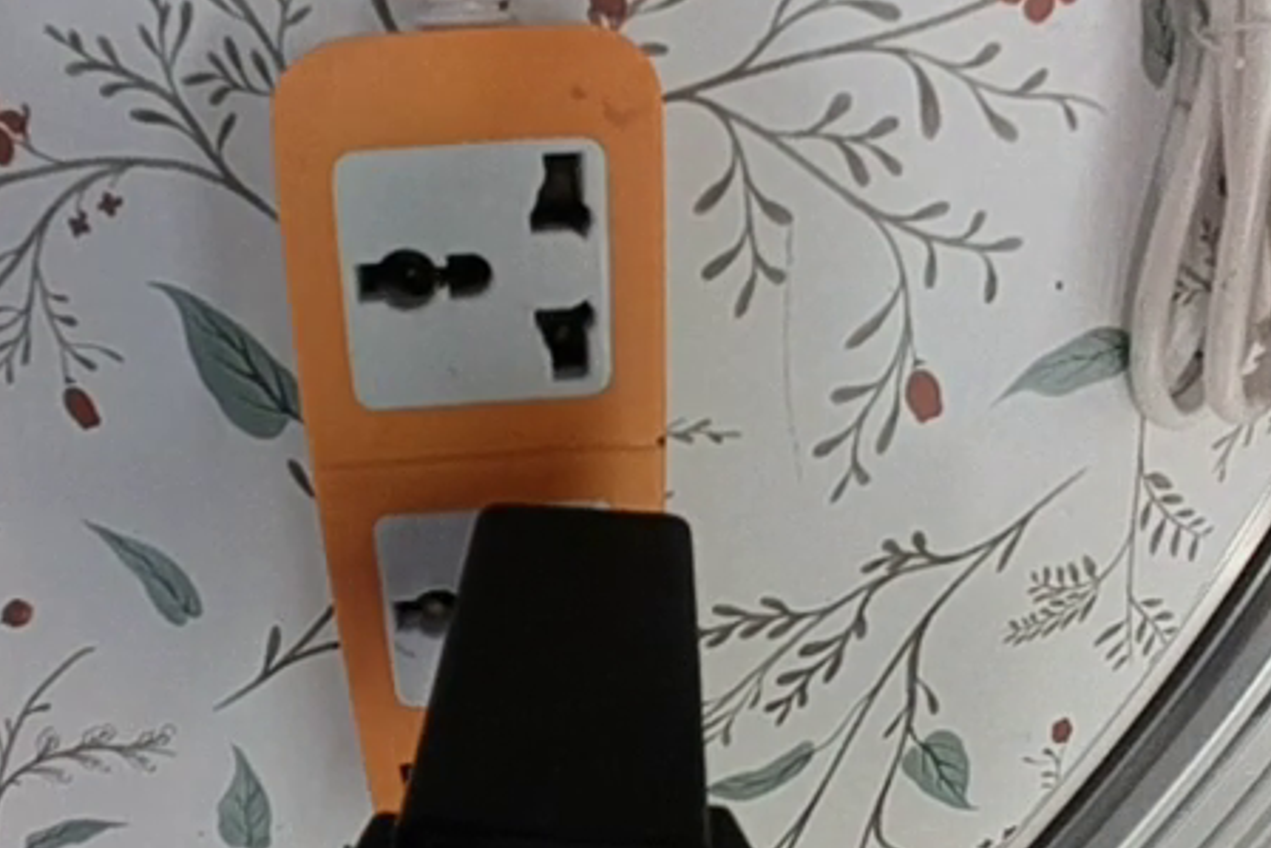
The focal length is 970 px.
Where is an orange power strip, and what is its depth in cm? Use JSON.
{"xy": [492, 86], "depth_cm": 11.4}
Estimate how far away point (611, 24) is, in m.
0.141
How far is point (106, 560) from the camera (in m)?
0.164
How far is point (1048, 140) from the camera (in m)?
0.151
